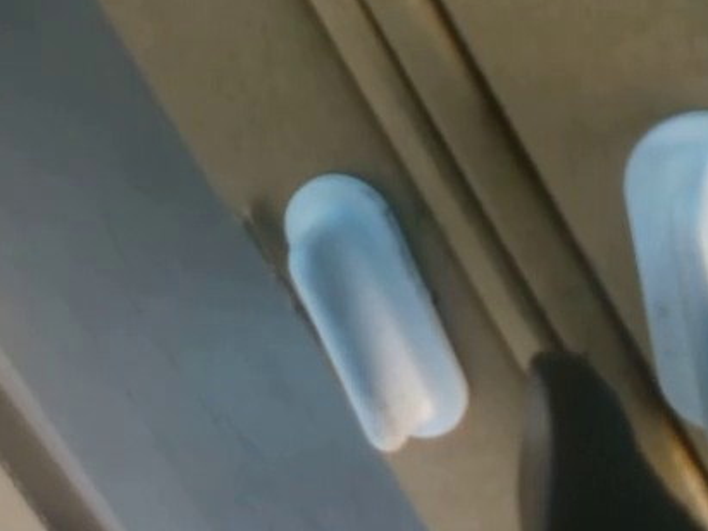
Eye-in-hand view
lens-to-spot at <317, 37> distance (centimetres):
11.9
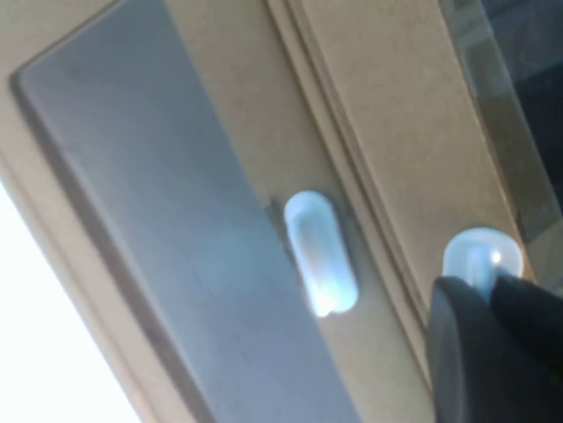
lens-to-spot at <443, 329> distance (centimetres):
10.8
